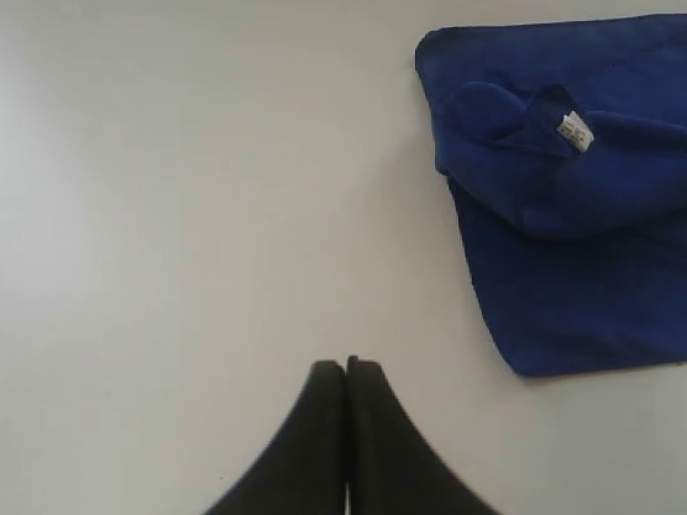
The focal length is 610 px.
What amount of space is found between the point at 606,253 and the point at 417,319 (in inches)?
5.15

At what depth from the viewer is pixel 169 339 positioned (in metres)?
0.380

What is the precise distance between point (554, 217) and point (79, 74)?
387 millimetres

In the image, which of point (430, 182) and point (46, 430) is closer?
point (46, 430)

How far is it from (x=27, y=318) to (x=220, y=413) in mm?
142

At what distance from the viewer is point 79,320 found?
1.270 ft

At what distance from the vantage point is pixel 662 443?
13.62 inches

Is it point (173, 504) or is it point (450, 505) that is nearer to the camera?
point (450, 505)

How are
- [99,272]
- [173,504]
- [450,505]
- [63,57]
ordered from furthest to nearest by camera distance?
[63,57], [99,272], [173,504], [450,505]

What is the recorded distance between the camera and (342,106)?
1.567 ft

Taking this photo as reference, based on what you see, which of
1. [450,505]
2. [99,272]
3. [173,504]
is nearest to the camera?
[450,505]

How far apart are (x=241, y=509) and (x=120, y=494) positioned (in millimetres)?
304

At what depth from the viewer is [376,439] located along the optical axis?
0.087 metres

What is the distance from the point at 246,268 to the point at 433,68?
226mm

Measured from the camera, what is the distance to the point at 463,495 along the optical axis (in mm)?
74

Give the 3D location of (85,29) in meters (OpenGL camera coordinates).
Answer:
(-0.223, 0.198, -0.525)

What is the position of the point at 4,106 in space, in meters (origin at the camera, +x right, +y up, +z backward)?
(-0.268, 0.119, -0.480)

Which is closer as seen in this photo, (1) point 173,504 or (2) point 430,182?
(1) point 173,504

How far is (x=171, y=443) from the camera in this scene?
13.72 inches

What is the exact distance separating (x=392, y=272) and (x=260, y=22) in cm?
26.9

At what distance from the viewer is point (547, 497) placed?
0.333m

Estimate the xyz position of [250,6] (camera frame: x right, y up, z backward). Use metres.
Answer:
(-0.083, 0.222, -0.536)

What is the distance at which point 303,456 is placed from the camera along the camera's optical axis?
0.082m
